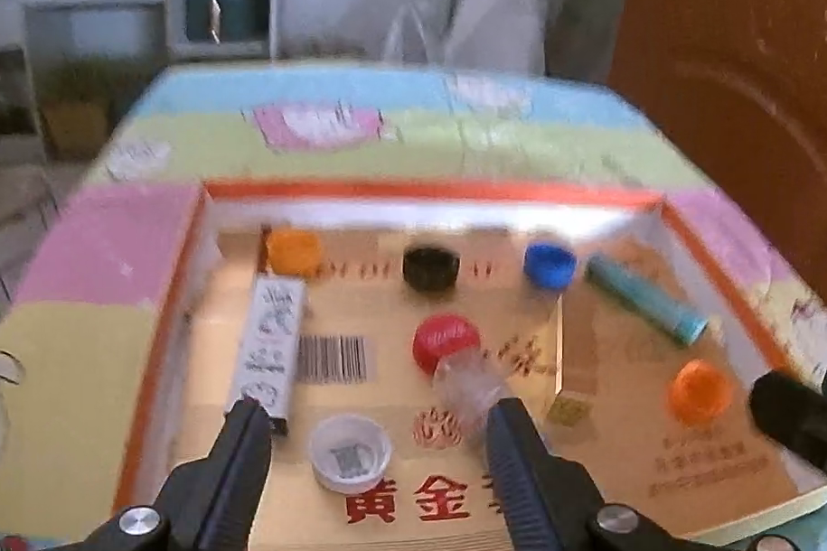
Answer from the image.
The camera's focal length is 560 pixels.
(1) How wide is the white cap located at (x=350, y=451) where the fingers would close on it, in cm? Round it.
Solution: 3 cm
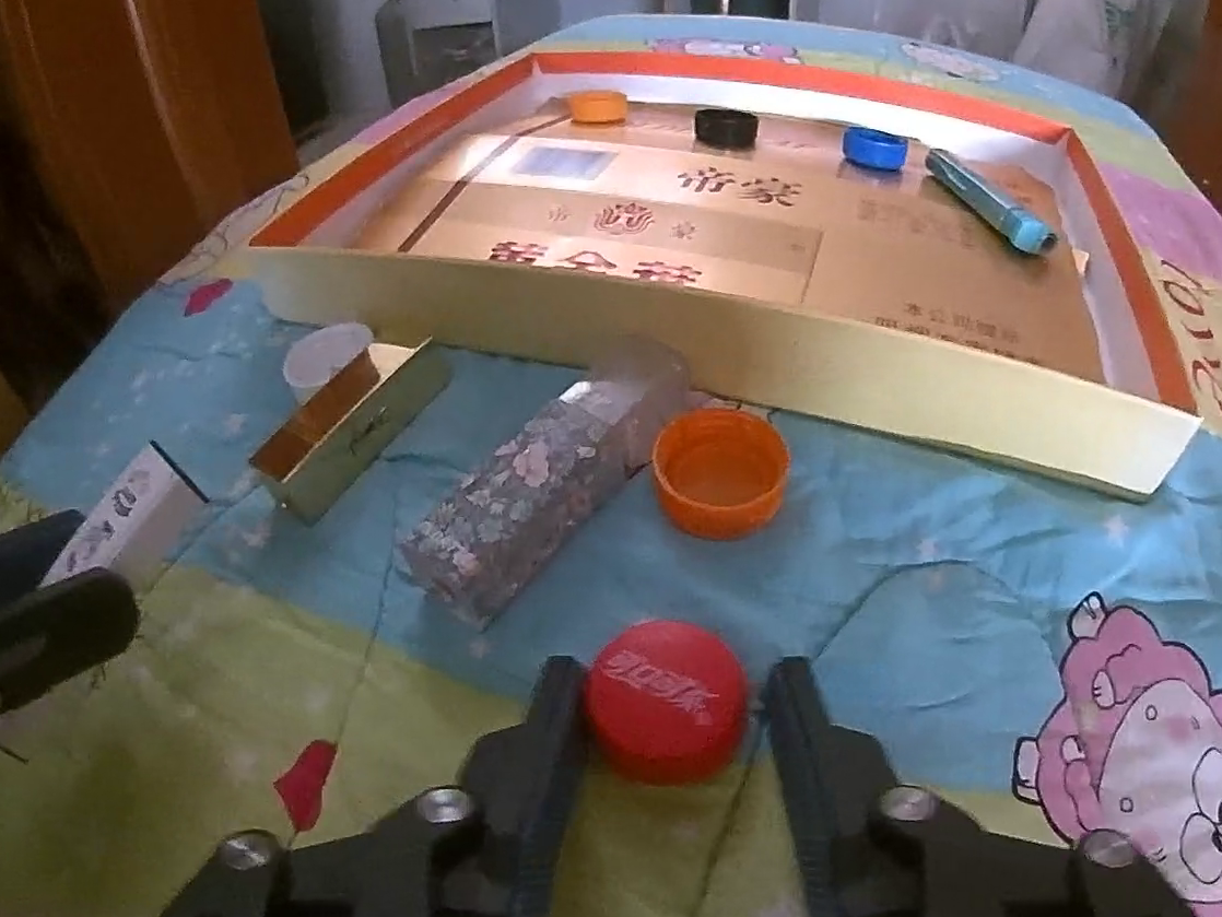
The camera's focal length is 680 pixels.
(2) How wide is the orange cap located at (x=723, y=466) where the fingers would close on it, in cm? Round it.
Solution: 3 cm
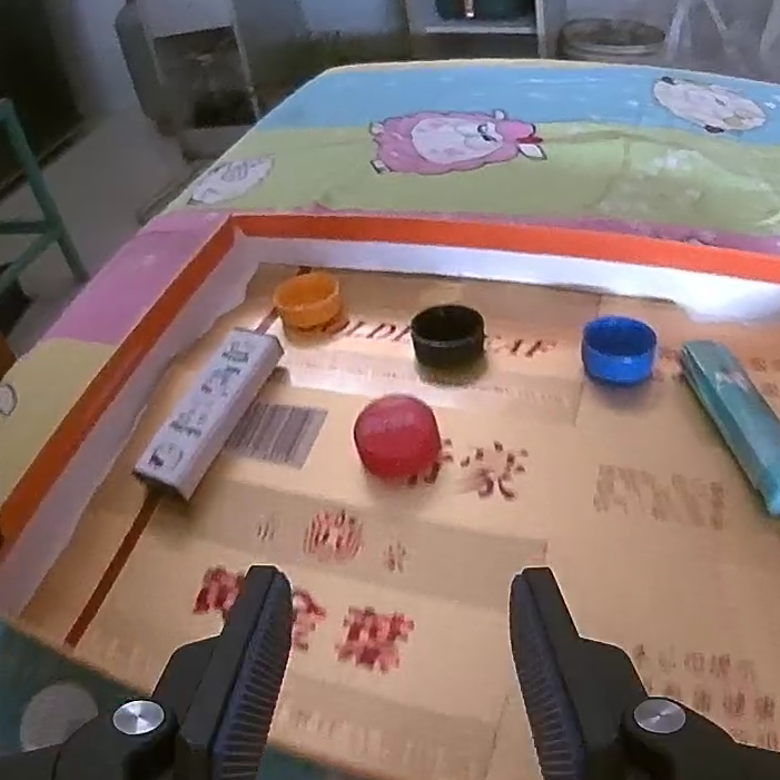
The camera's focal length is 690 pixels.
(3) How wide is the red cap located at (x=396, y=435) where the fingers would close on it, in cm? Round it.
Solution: 3 cm
